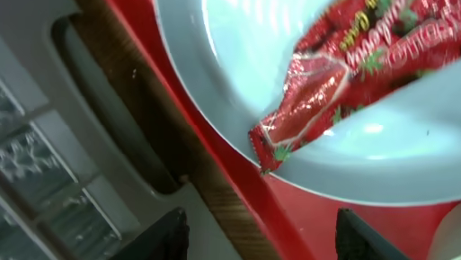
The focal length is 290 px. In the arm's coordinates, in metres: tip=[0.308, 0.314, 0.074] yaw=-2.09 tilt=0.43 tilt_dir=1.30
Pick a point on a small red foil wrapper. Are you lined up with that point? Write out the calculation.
Small red foil wrapper: at (381, 52)
Where the gripper would land: (313, 127)
Error right in the image ~ 0.023 m
Error up in the image ~ 0.042 m
Image right, in the arm's axes = (cos(yaw), sin(yaw)) = (cos(-2.09), sin(-2.09)) = (-0.496, -0.868)
Image up, in the arm's axes = (-sin(yaw), cos(yaw)) = (0.868, -0.496)
Move = error right * image right + error up * image up = 0.023 * (-0.496, -0.868) + 0.042 * (0.868, -0.496) = (0.025, -0.041) m
Target = tip + move = (0.308, 0.314) + (0.025, -0.041) = (0.333, 0.273) m
Distance to move = sqrt(0.025**2 + (-0.041)**2) = 0.048 m
Lined up (within 0.02 m)? 0.048 >= 0.02, so no
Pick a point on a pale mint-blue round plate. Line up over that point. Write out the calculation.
Pale mint-blue round plate: at (238, 24)
Where the gripper would land: (313, 127)
Error right in the image ~ -0.048 m
Error up in the image ~ 0.042 m
Image right, in the arm's axes = (cos(yaw), sin(yaw)) = (cos(-2.09), sin(-2.09)) = (-0.496, -0.868)
Image up, in the arm's axes = (-sin(yaw), cos(yaw)) = (0.868, -0.496)
Move = error right * image right + error up * image up = -0.048 * (-0.496, -0.868) + 0.042 * (0.868, -0.496) = (0.060, 0.021) m
Target = tip + move = (0.308, 0.314) + (0.060, 0.021) = (0.368, 0.335) m
Distance to move = sqrt(0.060**2 + 0.021**2) = 0.064 m
Lined up before moving (within 0.02 m)? 0.064 >= 0.02, so no
